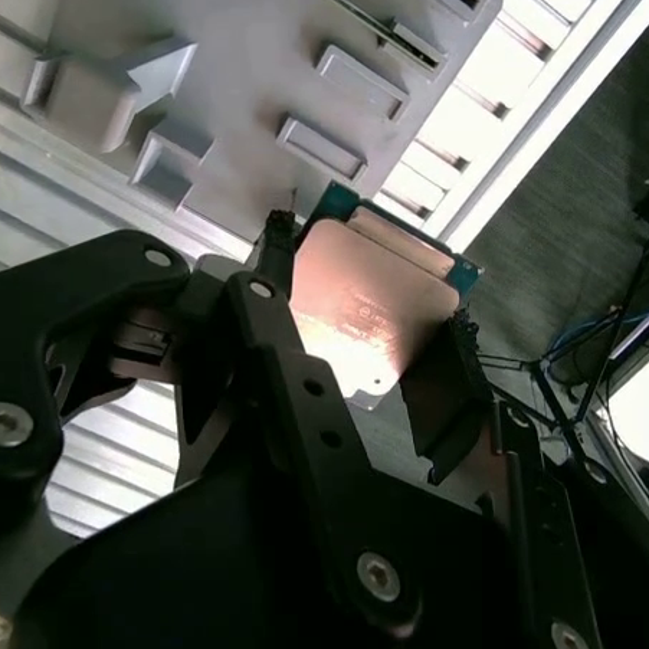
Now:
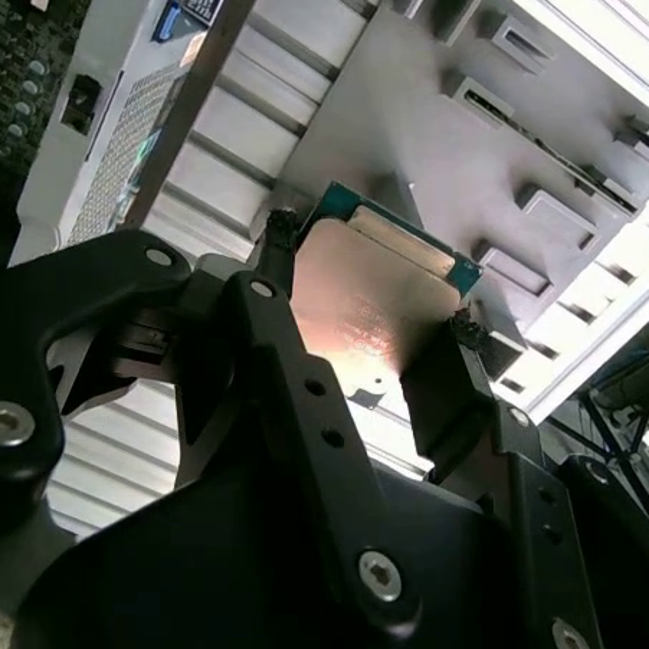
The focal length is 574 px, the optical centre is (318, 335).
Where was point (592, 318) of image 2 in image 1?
[429, 213]
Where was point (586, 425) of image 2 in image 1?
[537, 397]
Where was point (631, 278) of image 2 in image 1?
[465, 163]
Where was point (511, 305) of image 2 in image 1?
hidden
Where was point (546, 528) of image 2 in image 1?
on the gripper
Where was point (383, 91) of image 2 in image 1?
out of view
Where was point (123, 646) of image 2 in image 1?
on the gripper
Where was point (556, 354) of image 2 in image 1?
hidden
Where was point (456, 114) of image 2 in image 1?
out of view
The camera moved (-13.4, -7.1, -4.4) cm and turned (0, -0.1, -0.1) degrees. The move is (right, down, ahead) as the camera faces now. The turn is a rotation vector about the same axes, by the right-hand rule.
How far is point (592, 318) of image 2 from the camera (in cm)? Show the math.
Same point in image 1: (429, 213)
Lens distortion: small
Without the rotation = (429, 213) rotated by (0, 0.1, 0.1) degrees = (430, 213)
Parallax in x = 430 - 592 = -162 px
Pixels from centre = 430 - 318 = 112 px
Depth = (focal length * move right - pixels from centre * move ahead) / parallax = (574 * (-13.4) - 112 * (-4.4)) / (-162) = (-7691.6 - (-492.8)) / (-162) = -7198.8 / (-162) = 44.4 cm
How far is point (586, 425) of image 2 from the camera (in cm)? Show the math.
Same point in image 1: (537, 397)
Lens distortion: small
Without the rotation = (537, 397) rotated by (0, 0.1, 0.1) degrees = (538, 397)
Parallax in x = 538 - 586 = -48 px
Pixels from centre = 538 - 318 = 220 px
Depth = (focal length * move right - pixels from centre * move ahead) / parallax = (574 * (-13.4) - 220 * (-4.4)) / (-48) = (-7691.6 - (-968)) / (-48) = -6723.6 / (-48) = 140.1 cm
